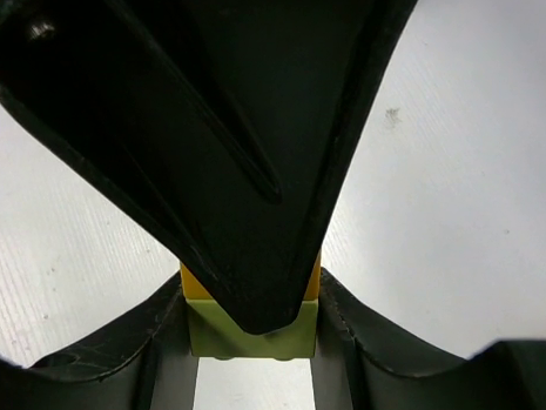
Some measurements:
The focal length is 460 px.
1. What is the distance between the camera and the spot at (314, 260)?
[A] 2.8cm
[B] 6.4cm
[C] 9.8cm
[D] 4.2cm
C
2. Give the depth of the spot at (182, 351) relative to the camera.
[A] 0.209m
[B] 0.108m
B
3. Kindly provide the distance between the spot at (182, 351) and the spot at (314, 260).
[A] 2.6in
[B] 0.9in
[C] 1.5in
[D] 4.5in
C
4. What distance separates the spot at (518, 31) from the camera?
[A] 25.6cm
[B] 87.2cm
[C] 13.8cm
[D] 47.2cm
D
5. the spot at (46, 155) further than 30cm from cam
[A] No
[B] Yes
B
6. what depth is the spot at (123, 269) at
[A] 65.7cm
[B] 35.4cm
B
